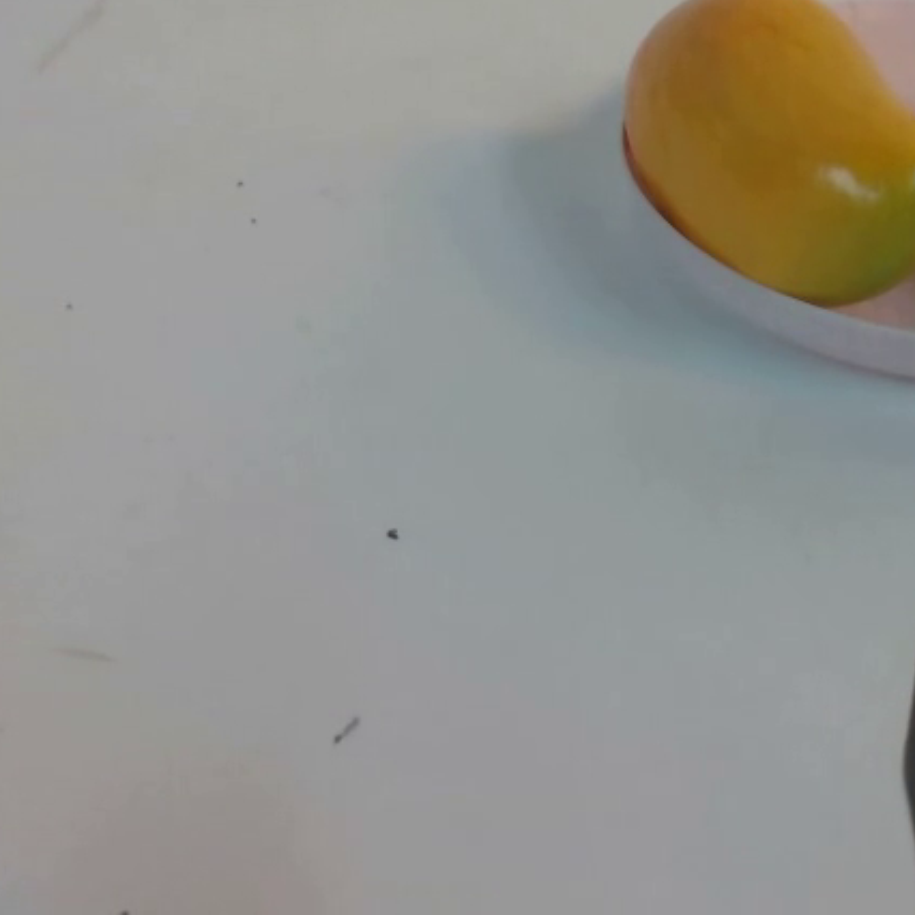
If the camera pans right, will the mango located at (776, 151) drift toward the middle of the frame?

yes

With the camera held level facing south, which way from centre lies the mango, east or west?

west

